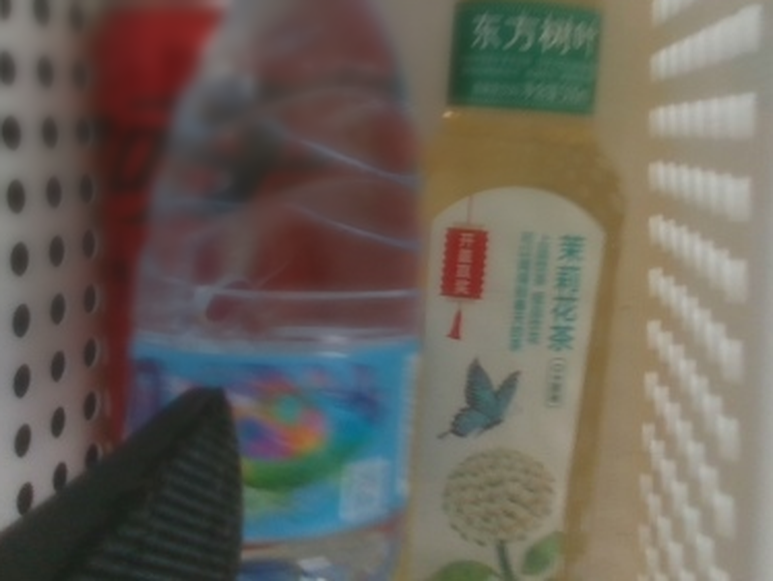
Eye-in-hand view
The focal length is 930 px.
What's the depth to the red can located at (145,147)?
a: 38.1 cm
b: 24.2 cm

b

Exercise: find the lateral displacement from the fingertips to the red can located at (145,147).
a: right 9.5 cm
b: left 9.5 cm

b

